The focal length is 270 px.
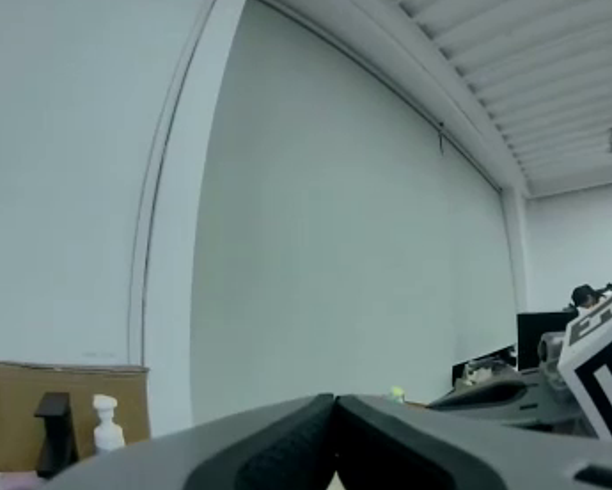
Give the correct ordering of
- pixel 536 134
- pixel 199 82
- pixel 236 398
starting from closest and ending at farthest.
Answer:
pixel 199 82 → pixel 236 398 → pixel 536 134

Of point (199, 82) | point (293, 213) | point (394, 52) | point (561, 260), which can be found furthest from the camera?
point (561, 260)

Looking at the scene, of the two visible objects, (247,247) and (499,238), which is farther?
(499,238)

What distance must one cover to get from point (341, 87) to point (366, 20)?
48.0 cm

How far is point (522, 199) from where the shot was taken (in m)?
3.230

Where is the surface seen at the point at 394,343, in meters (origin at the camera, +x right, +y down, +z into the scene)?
(0.445, 0.499, 1.245)

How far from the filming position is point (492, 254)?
242.9 centimetres

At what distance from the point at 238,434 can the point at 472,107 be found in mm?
2910

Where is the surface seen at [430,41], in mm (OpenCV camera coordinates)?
(881, -1546, 1621)

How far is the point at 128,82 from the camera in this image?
1.870 feet

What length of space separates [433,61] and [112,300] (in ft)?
7.705

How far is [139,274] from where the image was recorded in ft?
1.697

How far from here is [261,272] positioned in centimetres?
89.6

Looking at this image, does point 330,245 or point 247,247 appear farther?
point 330,245

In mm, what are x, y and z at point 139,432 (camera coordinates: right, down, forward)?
(-340, 360, 418)

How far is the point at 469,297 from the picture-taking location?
187.4 cm

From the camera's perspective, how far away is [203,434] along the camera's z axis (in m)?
0.071

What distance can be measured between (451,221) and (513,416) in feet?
6.701

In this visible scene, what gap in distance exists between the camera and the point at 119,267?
50.6 centimetres

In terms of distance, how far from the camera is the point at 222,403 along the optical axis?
724 mm

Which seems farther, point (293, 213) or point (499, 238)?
point (499, 238)

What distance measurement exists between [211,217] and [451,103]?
2121 millimetres

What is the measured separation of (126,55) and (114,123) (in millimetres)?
216
